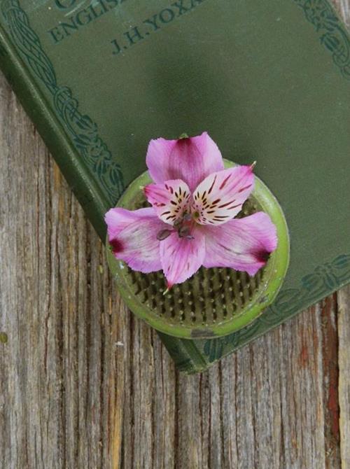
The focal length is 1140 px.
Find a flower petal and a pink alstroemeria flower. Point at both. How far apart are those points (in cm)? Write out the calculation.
Flower petal: at (183, 159), depth ≈ 41.6 cm
Pink alstroemeria flower: at (191, 215), depth ≈ 41.4 cm
Gap in the image plane ≈ 2.1 cm
Depth gap = 41.6 - 41.4 = 0.2 cm
Total distance = sqrt(gap in the image plane^2 + depth gap^2) = sqrt(2.1^2 + 0.2^2) = 2.1 cm
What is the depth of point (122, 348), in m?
0.545
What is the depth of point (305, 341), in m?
0.550
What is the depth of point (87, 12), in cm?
50.0
